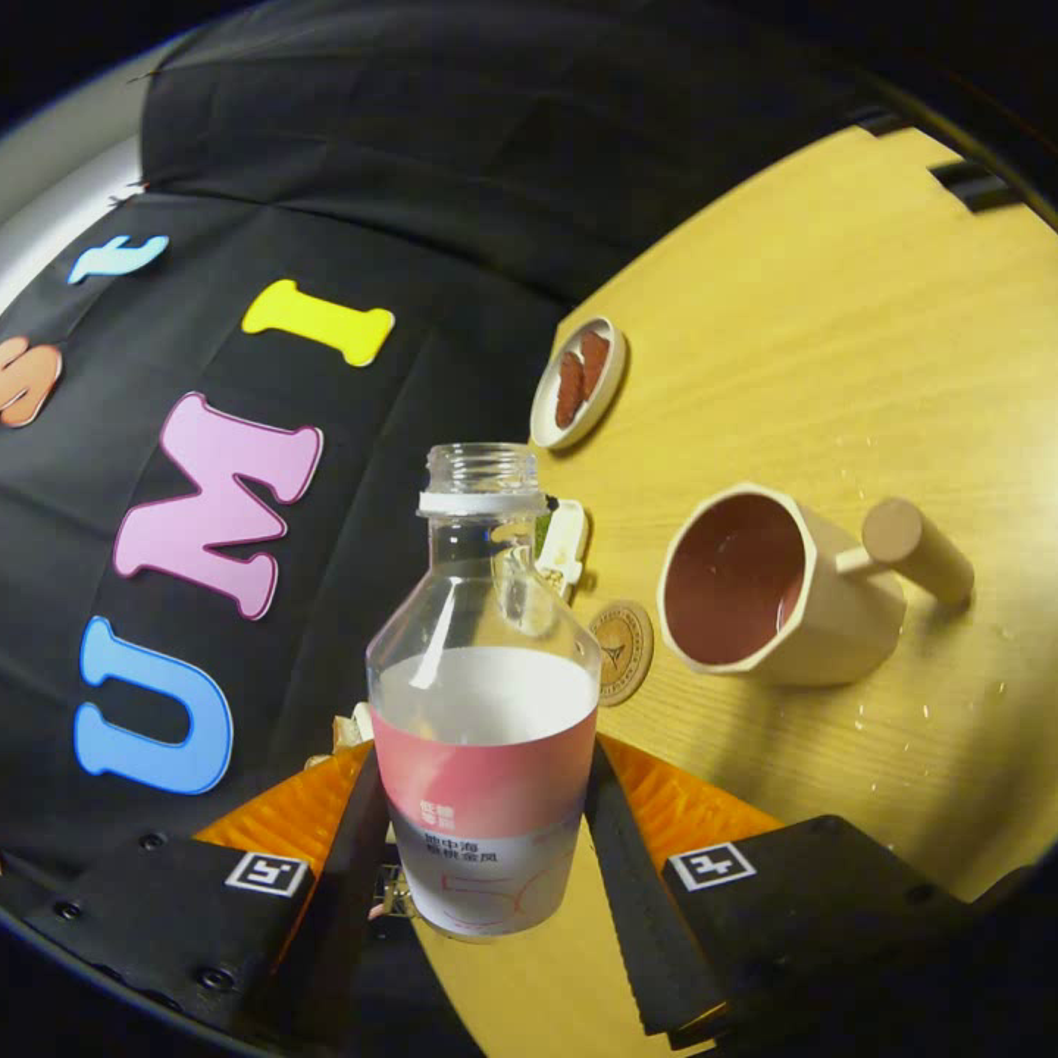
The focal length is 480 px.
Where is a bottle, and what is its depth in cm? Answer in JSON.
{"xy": [482, 651], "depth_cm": 10.2}
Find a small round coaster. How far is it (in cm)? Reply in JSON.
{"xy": [619, 626], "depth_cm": 38.2}
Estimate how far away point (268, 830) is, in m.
0.084
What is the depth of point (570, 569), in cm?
46.9
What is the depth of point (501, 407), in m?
0.858
